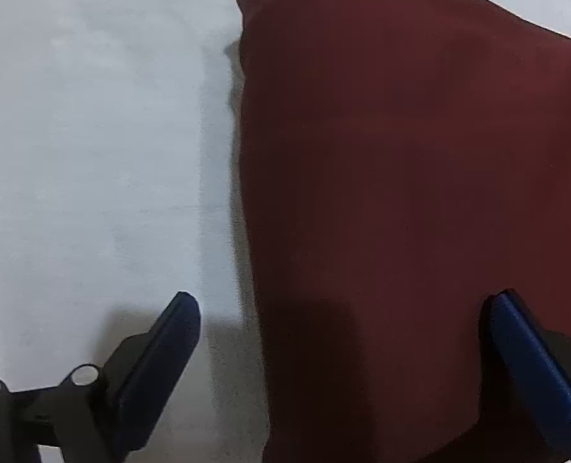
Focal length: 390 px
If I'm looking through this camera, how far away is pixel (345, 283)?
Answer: 10.3 cm.
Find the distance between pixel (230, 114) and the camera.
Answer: 18.4 cm.
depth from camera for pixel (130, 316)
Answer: 16.6 cm.
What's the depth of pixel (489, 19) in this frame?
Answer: 12.3 cm.
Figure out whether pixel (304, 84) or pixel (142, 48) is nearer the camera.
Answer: Pixel (304, 84).
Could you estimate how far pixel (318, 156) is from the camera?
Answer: 11.2 cm.
